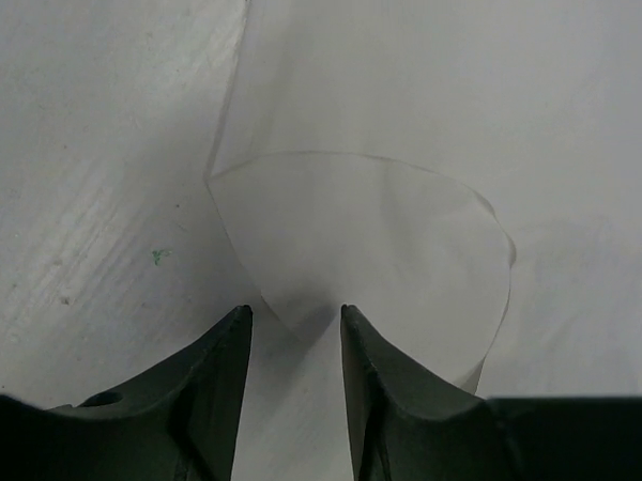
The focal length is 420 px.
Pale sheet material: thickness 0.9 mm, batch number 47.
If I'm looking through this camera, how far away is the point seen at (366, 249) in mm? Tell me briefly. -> The camera is 155 mm from the point seen at (366, 249).
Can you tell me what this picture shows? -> Two dark gripper fingers point toward a thin, pale, folded sheet of fabric or paper-like material lying on a light, slightly marked surface.
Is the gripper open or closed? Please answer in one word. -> Open
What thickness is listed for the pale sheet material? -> 0.9 mm
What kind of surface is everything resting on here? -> It is a plain, light greyish surface with a few small marks.
